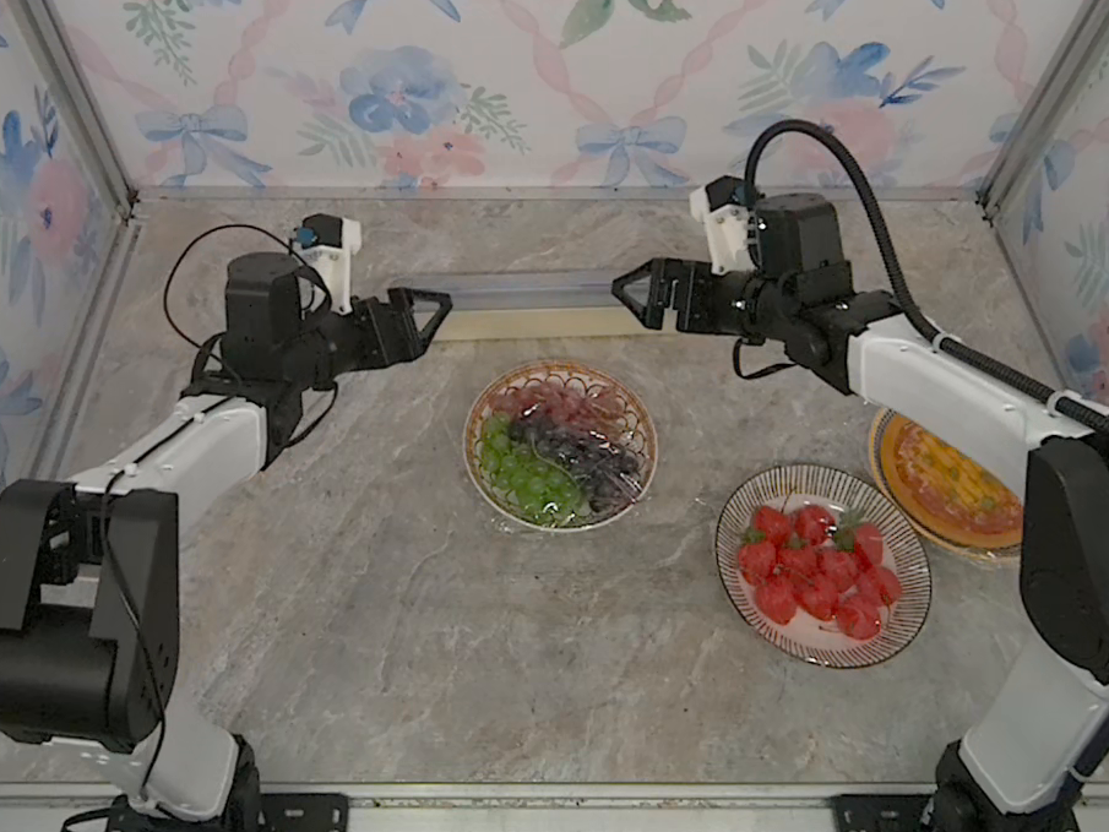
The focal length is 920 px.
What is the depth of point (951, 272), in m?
1.16
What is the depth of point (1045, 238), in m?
1.18
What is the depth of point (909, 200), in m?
1.23
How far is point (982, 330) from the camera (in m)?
1.10
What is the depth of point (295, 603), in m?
0.89
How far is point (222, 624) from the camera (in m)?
0.88
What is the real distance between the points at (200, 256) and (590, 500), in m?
0.59
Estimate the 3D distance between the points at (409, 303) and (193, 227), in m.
0.52
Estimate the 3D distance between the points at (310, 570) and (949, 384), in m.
0.62
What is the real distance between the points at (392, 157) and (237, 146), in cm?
20.6
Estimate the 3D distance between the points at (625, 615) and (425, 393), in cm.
32.5
